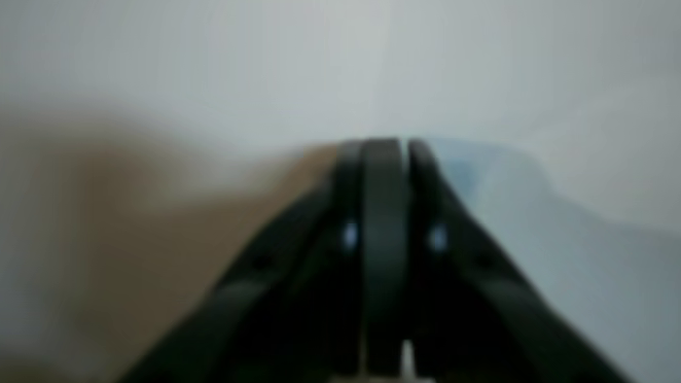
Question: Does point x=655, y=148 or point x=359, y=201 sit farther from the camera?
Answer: point x=655, y=148

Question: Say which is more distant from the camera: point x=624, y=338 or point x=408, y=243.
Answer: point x=624, y=338

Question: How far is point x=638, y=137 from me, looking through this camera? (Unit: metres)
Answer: 0.122

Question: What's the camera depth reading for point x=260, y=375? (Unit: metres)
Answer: 0.075

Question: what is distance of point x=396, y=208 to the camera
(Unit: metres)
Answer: 0.098

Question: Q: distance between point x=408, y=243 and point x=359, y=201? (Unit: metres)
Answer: 0.012

